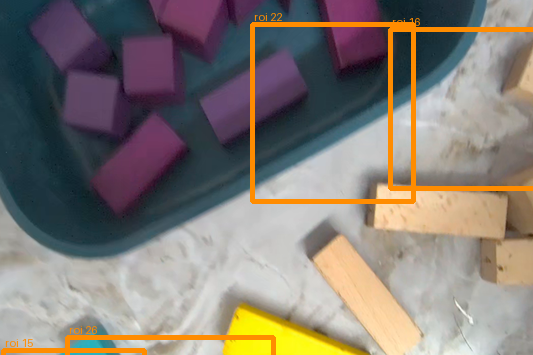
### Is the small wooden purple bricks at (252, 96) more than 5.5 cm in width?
no

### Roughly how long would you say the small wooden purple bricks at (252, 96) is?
about 6.0 cm

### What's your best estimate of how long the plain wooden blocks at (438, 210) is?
about 8.0 cm

